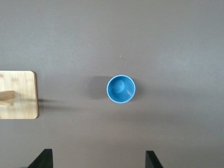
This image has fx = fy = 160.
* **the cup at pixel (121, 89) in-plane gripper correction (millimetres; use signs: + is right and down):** 52, -65
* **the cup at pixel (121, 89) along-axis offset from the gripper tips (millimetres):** 381
